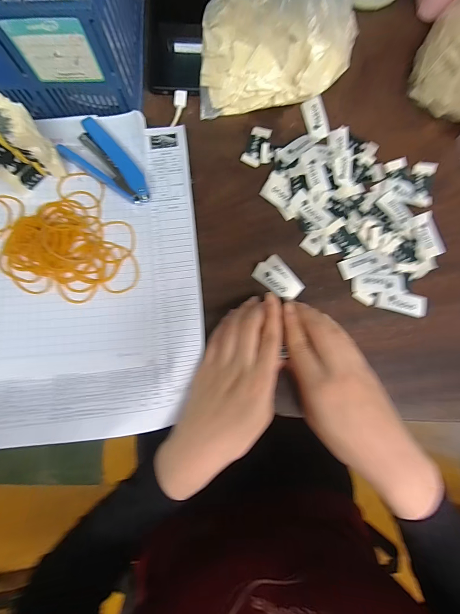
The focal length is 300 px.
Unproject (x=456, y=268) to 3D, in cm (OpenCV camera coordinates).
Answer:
(23.9, -4.0, 31.6)

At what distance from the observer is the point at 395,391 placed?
0.975 feet

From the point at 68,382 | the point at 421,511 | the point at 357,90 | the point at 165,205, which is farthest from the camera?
the point at 357,90

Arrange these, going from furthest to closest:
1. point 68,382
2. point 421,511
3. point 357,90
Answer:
point 357,90 > point 68,382 > point 421,511

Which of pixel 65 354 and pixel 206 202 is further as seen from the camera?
pixel 206 202

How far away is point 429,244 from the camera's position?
12.71 inches

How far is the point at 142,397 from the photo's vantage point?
272 millimetres

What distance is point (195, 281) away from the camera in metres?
0.30

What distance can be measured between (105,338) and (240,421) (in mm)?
147

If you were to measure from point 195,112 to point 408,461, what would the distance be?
0.40 metres

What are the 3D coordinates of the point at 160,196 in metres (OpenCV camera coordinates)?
(-0.071, -0.113, 0.307)

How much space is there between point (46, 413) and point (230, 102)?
0.36 m

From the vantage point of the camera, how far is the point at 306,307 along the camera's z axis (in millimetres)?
295

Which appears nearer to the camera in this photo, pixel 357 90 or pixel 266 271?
pixel 266 271

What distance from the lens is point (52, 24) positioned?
22.5cm

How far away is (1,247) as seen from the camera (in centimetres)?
28.2

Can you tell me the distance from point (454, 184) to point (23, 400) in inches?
19.37

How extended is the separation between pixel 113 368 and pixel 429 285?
32.8 centimetres

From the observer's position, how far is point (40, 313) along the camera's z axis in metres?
0.28

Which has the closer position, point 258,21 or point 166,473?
point 166,473

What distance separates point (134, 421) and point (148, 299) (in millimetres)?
112

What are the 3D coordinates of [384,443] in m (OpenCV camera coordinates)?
(0.124, 0.109, 0.240)

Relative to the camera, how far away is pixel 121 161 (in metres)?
0.28
